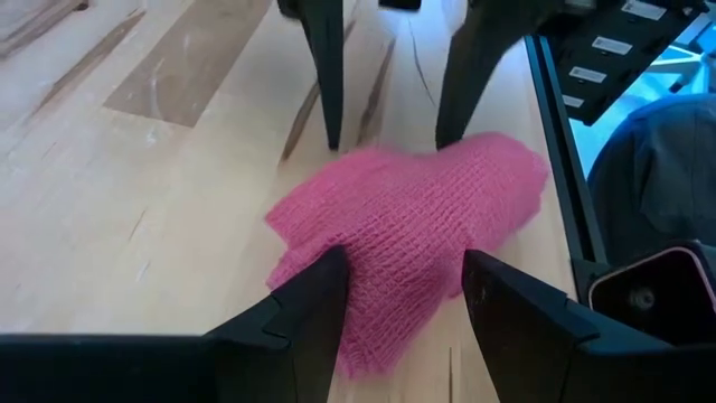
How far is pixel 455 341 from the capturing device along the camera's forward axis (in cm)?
13.9

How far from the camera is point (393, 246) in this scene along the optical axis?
0.111 metres

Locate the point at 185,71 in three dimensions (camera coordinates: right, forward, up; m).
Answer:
(-0.095, 0.195, 0.073)

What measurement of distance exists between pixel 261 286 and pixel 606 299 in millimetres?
128

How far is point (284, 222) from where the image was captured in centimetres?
12.0

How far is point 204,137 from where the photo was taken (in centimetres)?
17.2

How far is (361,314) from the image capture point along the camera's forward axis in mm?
109

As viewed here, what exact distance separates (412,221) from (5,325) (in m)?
0.136

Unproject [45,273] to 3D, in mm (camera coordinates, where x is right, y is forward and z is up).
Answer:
(-112, 127, -24)

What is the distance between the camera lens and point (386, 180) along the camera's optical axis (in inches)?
4.91

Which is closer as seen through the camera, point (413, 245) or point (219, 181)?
point (413, 245)

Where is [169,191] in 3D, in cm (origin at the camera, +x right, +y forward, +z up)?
(-8.2, 15.3, 0.6)

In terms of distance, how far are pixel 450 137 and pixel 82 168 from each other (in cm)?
15.9

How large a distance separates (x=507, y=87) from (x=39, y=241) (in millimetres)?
257

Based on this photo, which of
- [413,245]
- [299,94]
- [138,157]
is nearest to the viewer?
[413,245]

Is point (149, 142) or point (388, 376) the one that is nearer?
point (388, 376)

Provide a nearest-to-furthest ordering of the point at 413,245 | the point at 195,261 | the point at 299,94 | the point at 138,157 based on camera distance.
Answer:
the point at 413,245 → the point at 195,261 → the point at 138,157 → the point at 299,94

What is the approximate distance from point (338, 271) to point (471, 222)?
0.182 ft

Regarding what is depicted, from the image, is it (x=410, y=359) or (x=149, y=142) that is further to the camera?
(x=149, y=142)

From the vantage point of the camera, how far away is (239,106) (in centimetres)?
18.8

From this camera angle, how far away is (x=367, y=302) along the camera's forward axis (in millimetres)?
109

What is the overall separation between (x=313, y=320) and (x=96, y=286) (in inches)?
4.04

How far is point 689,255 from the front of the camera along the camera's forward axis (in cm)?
10.9
